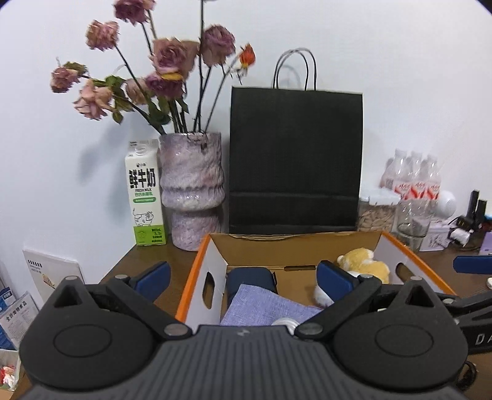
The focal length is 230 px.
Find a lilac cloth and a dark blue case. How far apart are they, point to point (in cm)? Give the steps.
Lilac cloth: pixel (264, 305), depth ~ 26.1 cm
Dark blue case: pixel (249, 275), depth ~ 32.8 cm
Offset in the image plane ~ 2.5 cm
Depth offset = 32.8 - 26.1 = 6.7 cm
Total distance = sqrt(offset in the image plane**2 + depth offset**2) = sqrt(2.5**2 + 6.7**2) = 7.2 cm
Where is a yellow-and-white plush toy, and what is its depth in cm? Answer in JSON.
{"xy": [366, 263], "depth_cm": 30.0}
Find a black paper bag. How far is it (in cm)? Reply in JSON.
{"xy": [295, 160], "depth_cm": 40.8}
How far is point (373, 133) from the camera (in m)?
0.478
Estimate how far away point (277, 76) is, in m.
0.448
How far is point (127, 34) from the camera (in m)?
0.426
